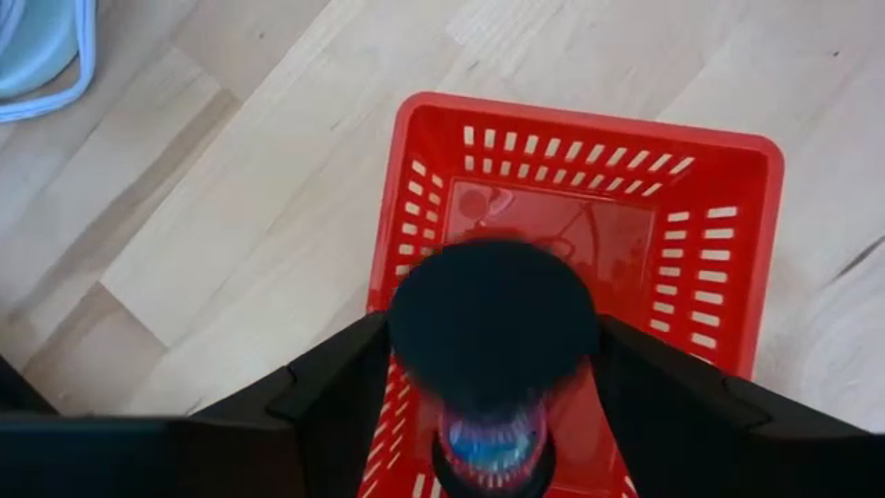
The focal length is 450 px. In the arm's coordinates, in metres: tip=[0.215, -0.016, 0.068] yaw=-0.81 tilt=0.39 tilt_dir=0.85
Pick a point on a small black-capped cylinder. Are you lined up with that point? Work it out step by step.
Small black-capped cylinder: at (490, 332)
Going straight down, the gripper lands at: (487, 331)
Error right in the picture ~ -0.001 m
Error up in the picture ~ 0.002 m
Picture right, in the arm's axes = (cos(yaw), sin(yaw)) = (cos(-0.81), sin(-0.81)) = (0.689, -0.724)
Picture up, in the arm's axes = (-sin(yaw), cos(yaw)) = (0.724, 0.689)
Move = error right * picture right + error up * picture up = -0.001 * (0.689, -0.724) + 0.002 * (0.724, 0.689) = (0.001, 0.002) m
Target = tip + move = (0.215, -0.016) + (0.001, 0.002) = (0.216, -0.014) m
Length of the move = sqrt(0.001**2 + 0.002**2) = 0.002 m
Lined up (within 0.02 m)? 0.002 < 0.02, so yes
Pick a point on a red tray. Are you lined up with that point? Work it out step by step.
Red tray: at (719, 180)
Going straight down, the gripper lands at: (487, 331)
Error right in the picture ~ 0.077 m
Error up in the picture ~ 0.043 m
Picture right, in the arm's axes = (cos(yaw), sin(yaw)) = (cos(-0.81), sin(-0.81)) = (0.689, -0.724)
Picture up, in the arm's axes = (-sin(yaw), cos(yaw)) = (0.724, 0.689)
Move = error right * picture right + error up * picture up = 0.077 * (0.689, -0.724) + 0.043 * (0.724, 0.689) = (0.084, -0.026) m
Target = tip + move = (0.215, -0.016) + (0.084, -0.026) = (0.299, -0.042) m
Length of the move = sqrt(0.084**2 + (-0.026)**2) = 0.088 m
Lined up (within 0.02 m)? 0.088 >= 0.02, so no
